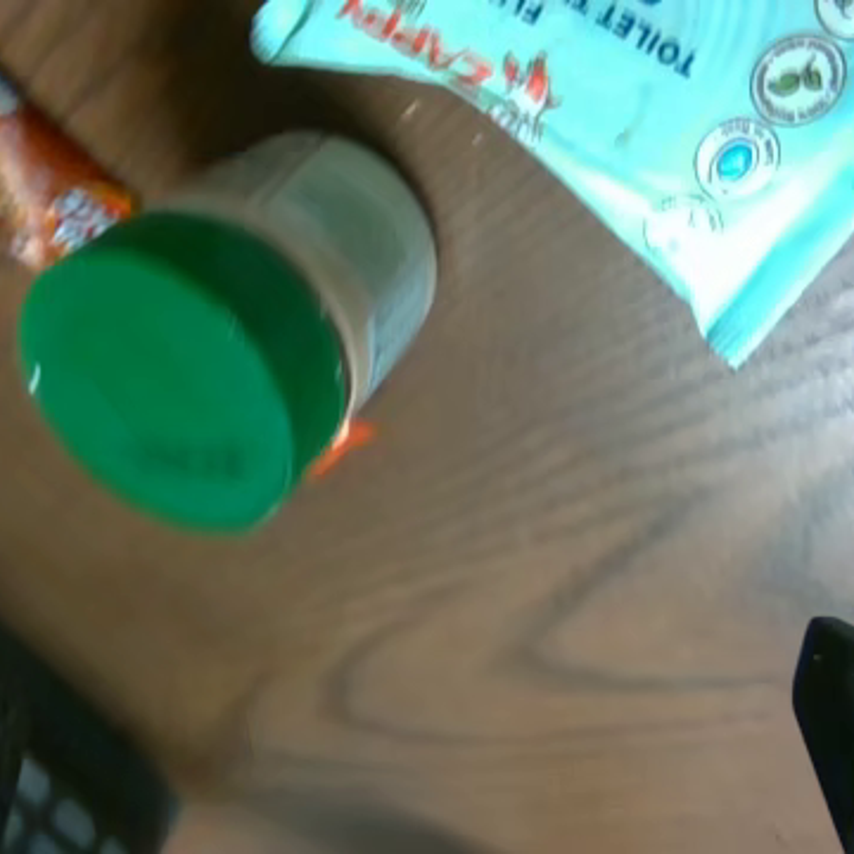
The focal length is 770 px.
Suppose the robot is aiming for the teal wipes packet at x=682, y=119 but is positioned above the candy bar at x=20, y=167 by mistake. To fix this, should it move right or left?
right
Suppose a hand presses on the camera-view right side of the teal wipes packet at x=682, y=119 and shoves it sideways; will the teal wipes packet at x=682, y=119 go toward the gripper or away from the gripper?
toward the gripper
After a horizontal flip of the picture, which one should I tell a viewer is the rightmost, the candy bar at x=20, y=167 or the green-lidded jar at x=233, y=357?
the candy bar
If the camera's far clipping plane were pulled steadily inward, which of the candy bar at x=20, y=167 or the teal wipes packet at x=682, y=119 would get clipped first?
the candy bar
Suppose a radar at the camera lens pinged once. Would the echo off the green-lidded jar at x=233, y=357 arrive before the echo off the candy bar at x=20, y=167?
yes
